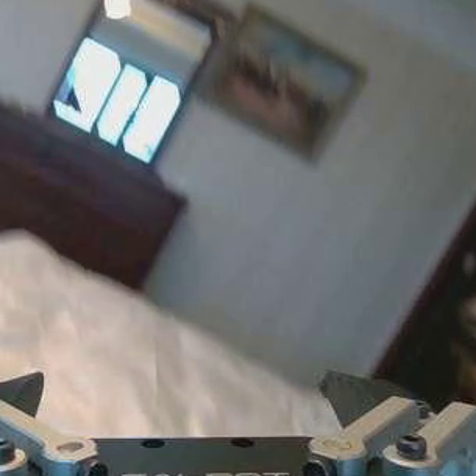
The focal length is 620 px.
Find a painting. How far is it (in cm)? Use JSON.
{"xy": [283, 83], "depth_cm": 350.3}
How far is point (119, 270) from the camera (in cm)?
316.4
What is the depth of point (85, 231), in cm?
312.7
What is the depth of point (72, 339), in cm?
118.2
